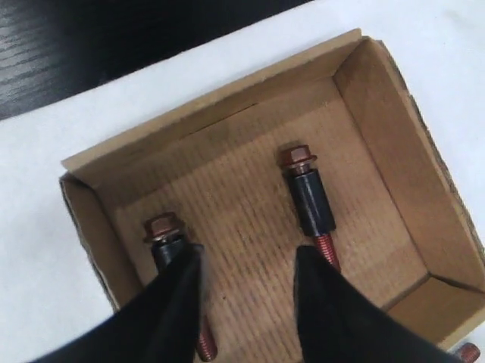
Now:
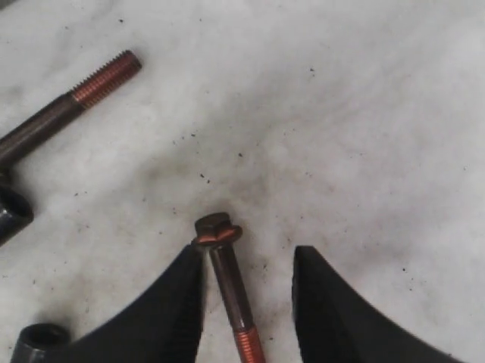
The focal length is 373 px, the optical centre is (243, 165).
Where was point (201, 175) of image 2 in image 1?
out of view
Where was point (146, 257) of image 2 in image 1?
out of view
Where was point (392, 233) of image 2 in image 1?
out of view
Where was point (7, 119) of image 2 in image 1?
out of view
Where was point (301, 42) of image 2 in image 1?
out of view
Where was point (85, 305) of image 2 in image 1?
out of view
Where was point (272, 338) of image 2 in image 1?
out of view
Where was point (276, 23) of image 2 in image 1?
out of view
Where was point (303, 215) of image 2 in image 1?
out of view
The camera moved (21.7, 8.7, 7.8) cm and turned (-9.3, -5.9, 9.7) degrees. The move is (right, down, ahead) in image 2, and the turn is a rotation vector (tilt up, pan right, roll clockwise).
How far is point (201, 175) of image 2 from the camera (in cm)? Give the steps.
In image 1: out of view, so can't triangulate
Depth by eye ≈ 15.4 cm
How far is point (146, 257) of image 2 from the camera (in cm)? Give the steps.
In image 1: out of view, so can't triangulate
Depth by eye ≈ 15.2 cm
